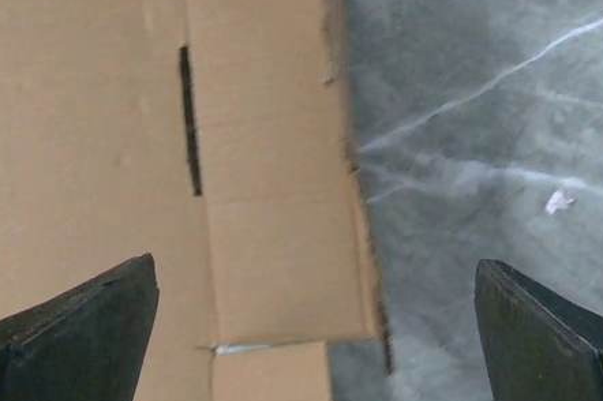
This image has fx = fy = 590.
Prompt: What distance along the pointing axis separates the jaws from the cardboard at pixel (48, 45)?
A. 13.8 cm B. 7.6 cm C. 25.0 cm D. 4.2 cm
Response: A.

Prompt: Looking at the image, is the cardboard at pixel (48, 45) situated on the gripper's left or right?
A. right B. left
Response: B.

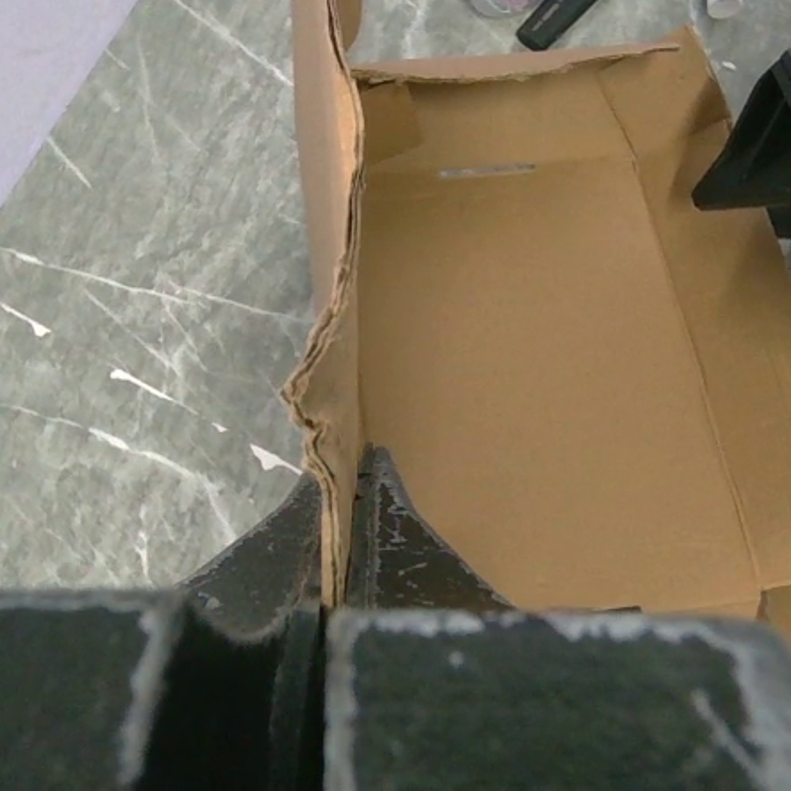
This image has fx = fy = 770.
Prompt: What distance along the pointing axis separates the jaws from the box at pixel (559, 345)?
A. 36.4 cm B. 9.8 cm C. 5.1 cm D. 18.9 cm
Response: D.

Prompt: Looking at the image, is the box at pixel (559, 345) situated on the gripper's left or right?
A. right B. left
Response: A.

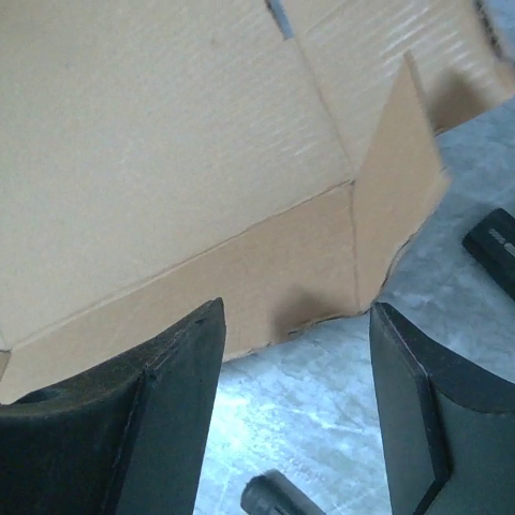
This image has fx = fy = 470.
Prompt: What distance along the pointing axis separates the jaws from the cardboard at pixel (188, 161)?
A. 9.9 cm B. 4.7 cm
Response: A.

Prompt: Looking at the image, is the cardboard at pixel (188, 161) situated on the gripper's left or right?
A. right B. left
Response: B.

